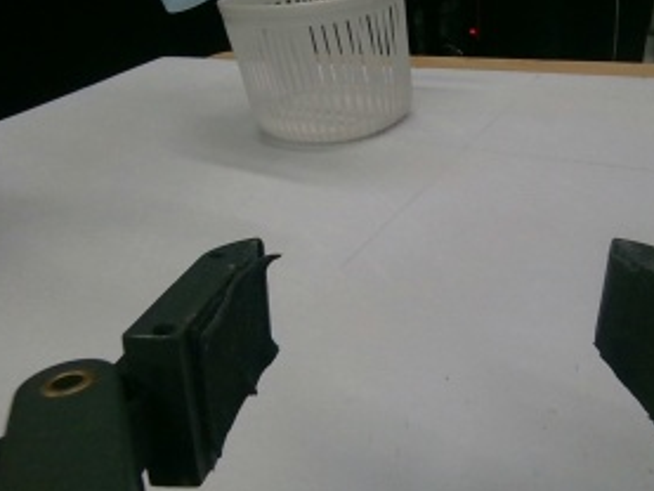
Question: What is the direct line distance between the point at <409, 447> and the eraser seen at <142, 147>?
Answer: I can't tell, because I don't see any eraser.

Question: Determine whether the point at <154, 343> is located at a distance greater than 160 millimetres from the camera.
Answer: nope

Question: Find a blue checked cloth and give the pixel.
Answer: I don't see the blue checked cloth anywhere in the frame.

Question: which is deeper the point at <522, 171> or the point at <175, 194>
Answer: The farther one is the point at <175, 194>.

